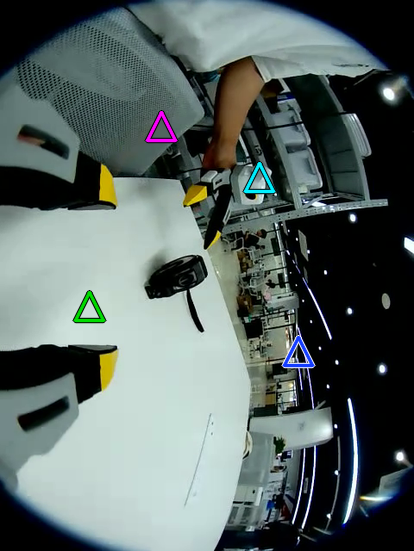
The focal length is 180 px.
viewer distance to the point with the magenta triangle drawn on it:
22.2 cm
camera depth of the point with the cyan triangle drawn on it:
30.2 cm
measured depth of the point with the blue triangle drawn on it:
500.9 cm
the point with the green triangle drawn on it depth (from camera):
17.9 cm
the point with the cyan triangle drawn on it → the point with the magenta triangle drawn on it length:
20.6 cm
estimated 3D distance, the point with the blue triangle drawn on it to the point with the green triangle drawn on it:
635.2 cm
